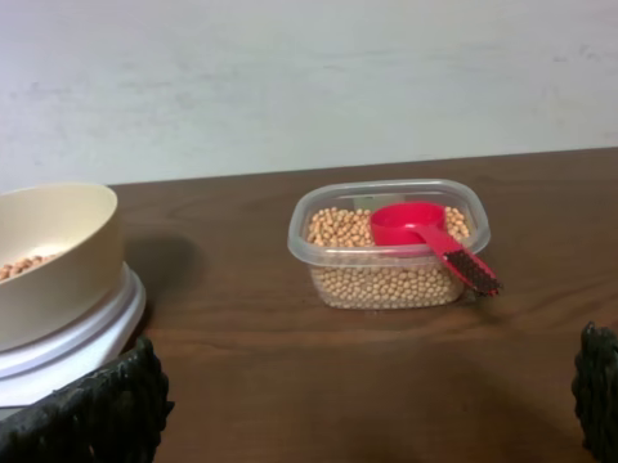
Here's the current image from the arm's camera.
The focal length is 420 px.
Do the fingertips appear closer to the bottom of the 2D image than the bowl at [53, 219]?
Yes.
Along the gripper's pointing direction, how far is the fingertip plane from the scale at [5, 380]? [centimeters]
14.3 cm from the fingertips.
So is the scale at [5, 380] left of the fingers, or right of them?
The scale at [5, 380]? left.
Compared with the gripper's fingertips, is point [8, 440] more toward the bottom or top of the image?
Point [8, 440] is nearer the bottom of the image than the gripper's fingertips.
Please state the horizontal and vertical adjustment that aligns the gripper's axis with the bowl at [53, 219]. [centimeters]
The gripper should go 27.9 cm left and 7.6 cm down.
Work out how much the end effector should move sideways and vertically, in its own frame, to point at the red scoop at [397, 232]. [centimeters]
It's 2.7 cm right and 6.5 cm down.
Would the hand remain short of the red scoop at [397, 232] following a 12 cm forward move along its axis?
Yes.
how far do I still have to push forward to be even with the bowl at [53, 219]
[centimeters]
Still 27.0 cm.
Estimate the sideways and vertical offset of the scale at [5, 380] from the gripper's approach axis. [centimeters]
Shift 24.5 cm left and 14.2 cm down.
